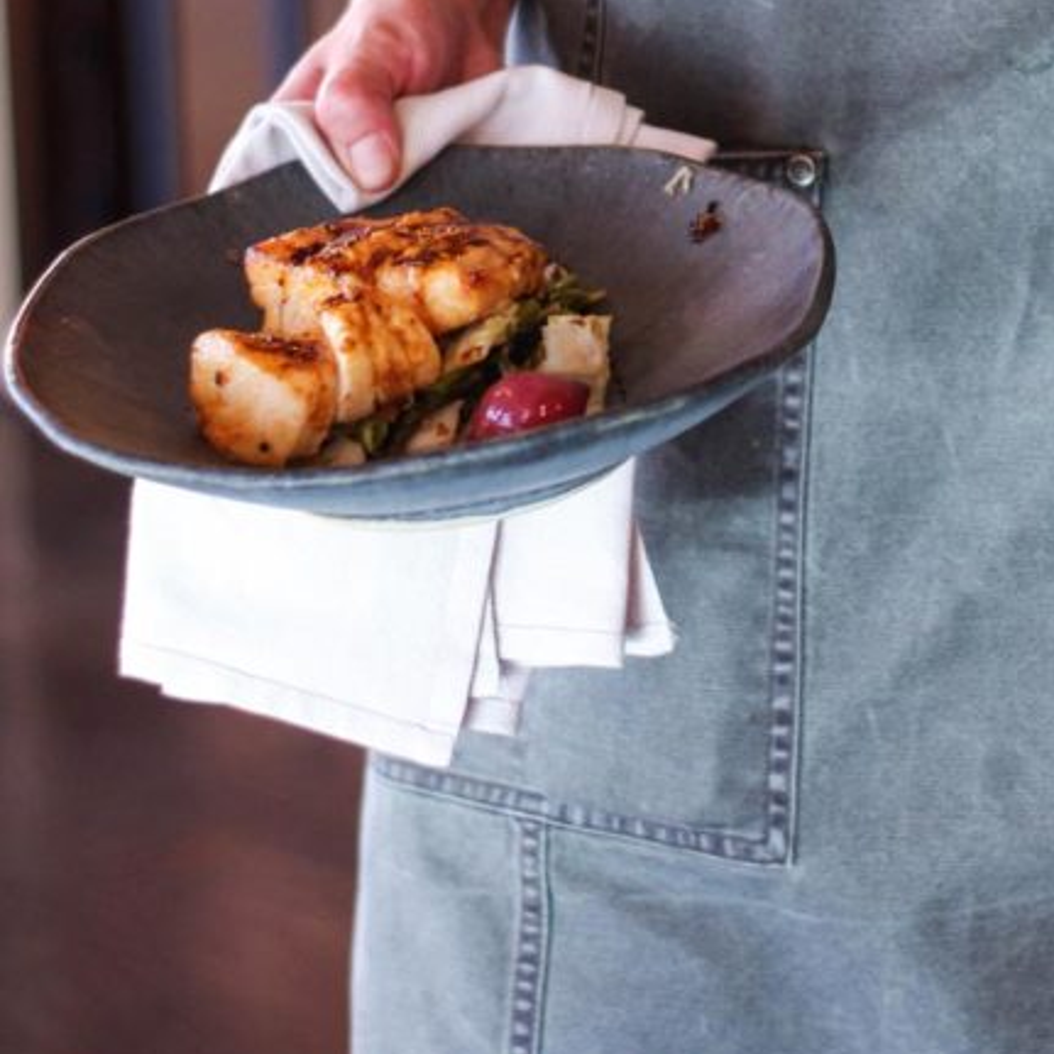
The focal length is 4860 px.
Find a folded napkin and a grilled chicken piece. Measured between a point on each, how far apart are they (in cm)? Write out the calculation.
Folded napkin: at (394, 580), depth ≈ 164.3 cm
Grilled chicken piece: at (394, 270), depth ≈ 157.8 cm
Gap in the image plane ≈ 10.6 cm
Depth gap = 164.3 − 157.8 = 6.5 cm
Distance = √(gap in the image plane² + depth gap²) = √(10.6² + 6.5²) = 12.4 cm
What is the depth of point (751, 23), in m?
1.743
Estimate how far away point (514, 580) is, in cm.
164.4
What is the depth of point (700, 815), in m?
1.767
